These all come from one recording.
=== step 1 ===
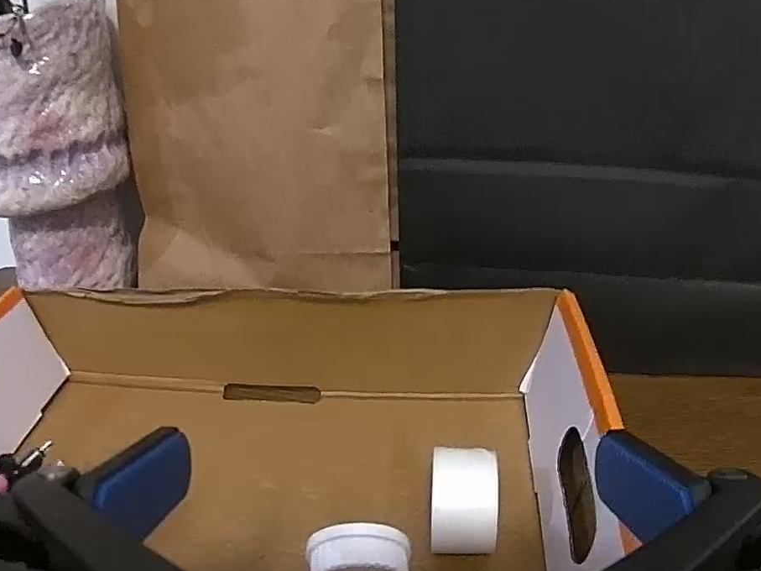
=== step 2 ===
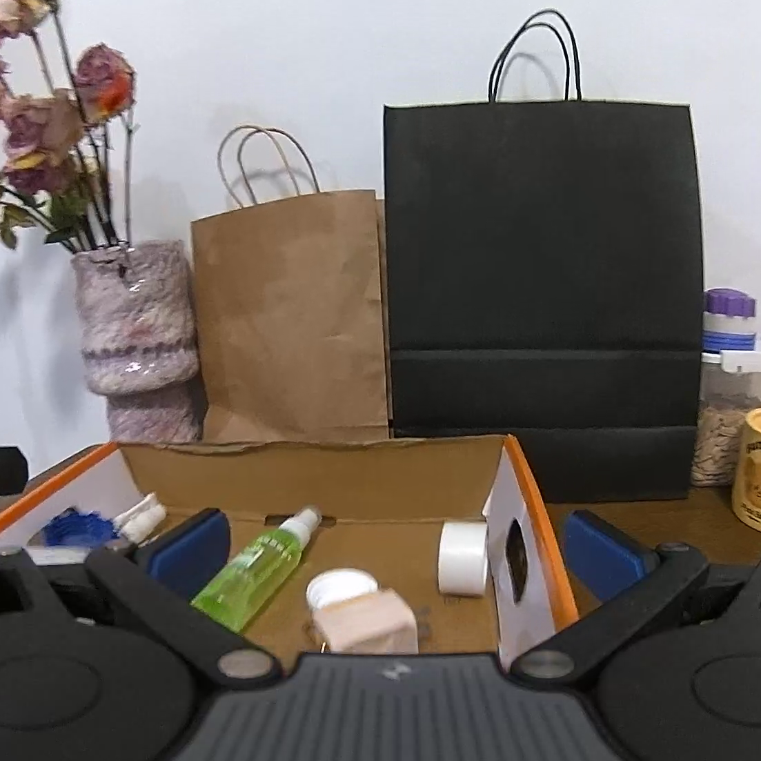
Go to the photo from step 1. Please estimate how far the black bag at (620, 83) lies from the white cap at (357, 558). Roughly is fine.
26 centimetres
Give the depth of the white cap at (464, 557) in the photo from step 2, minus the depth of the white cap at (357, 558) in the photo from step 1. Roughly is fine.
7 centimetres
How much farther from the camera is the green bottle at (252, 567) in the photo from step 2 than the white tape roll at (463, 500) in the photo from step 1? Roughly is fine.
4 centimetres
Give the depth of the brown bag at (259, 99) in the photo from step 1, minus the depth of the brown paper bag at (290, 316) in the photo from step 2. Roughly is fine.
-8 centimetres
